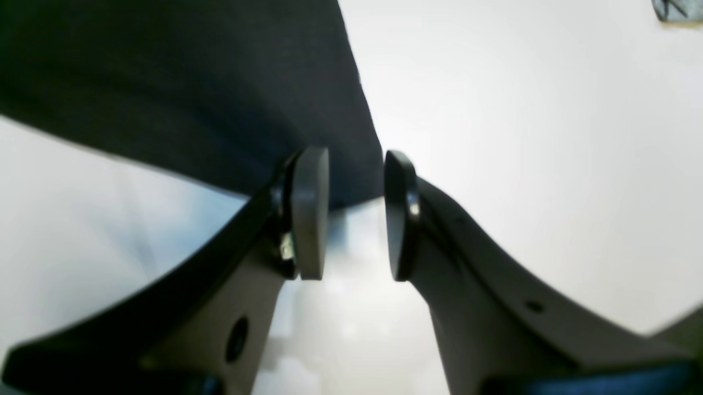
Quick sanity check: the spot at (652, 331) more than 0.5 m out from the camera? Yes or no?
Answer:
no
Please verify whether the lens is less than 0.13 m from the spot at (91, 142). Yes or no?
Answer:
no
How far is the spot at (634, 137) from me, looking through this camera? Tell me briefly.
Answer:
I'd say 0.213 m.
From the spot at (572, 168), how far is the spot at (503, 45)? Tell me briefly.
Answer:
Looks like 0.097 m.
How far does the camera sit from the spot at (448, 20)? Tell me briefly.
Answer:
That's 0.192 m.
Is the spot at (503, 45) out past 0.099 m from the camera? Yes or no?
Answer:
yes
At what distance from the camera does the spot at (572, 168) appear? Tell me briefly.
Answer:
It's 0.209 m away.
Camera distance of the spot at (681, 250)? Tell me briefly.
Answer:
I'd estimate 0.221 m.
